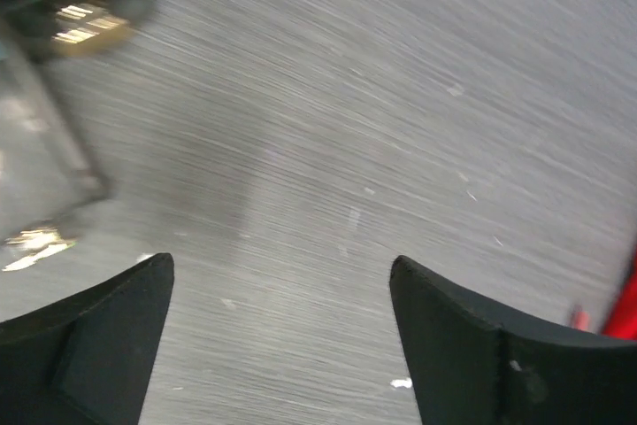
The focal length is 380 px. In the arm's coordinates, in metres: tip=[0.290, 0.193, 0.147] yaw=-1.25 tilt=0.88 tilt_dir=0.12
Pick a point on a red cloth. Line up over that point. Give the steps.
Red cloth: at (636, 322)
Where the gripper would land: (239, 240)
Gap right in the image ≈ 0.367 m
Gap up in the image ≈ -0.083 m
Image right, in the arm's axes = (cos(yaw), sin(yaw)) = (cos(-1.25), sin(-1.25)) = (0.315, -0.949)
Image up, in the arm's axes = (-sin(yaw), cos(yaw)) = (0.949, 0.315)
Move = gap right × image right + gap up × image up = 0.367 × (0.315, -0.949) + (-0.083) × (0.949, 0.315) = (0.037, -0.374) m
Goal = tip + move = (0.290, 0.193) + (0.037, -0.374) = (0.327, -0.181) m
Distance to move = √(0.037² + (-0.374)²) = 0.376 m
Already lined up (within 0.02 m)? 0.376 ≥ 0.02, so no
